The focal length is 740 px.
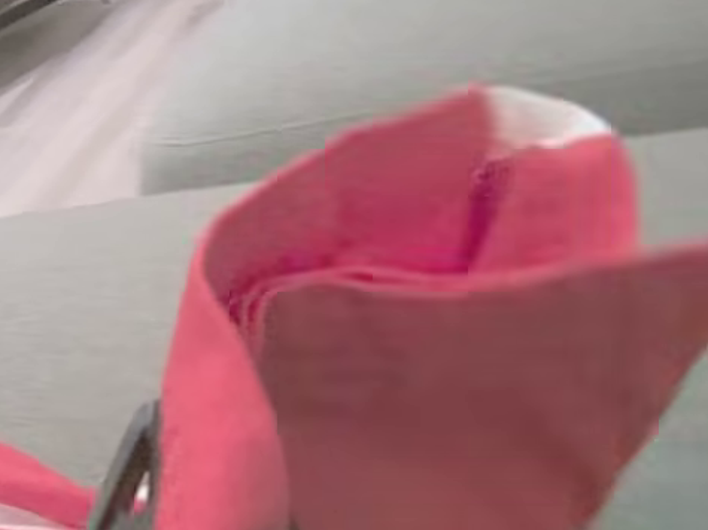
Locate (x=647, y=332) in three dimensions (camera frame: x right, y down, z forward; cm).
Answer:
(4.9, 1.2, 13.9)

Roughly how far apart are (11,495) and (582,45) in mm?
447

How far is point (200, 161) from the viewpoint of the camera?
1.898ft

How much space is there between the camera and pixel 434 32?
565 millimetres

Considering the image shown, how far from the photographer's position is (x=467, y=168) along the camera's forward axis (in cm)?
14.7

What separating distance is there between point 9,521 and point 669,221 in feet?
0.826

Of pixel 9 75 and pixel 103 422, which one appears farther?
pixel 9 75

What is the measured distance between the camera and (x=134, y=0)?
7.708 ft

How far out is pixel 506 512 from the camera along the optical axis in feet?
0.472

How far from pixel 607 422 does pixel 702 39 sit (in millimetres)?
409

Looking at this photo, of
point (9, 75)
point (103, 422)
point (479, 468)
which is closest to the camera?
point (479, 468)

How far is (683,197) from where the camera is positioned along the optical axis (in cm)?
31.4

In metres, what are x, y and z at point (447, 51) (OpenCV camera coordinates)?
(0.059, -0.143, 0.547)

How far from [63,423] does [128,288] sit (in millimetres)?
93

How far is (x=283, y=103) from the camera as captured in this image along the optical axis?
0.569 meters

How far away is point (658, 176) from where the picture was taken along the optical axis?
333mm

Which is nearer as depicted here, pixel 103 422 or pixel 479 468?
pixel 479 468

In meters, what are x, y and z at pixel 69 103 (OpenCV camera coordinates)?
(-0.693, -0.404, 1.768)

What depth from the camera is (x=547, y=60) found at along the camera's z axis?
51.7 cm

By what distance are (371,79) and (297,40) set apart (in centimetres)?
9.7

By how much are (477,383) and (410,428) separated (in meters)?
0.013

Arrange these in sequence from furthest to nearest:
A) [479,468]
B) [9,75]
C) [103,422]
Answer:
[9,75]
[103,422]
[479,468]
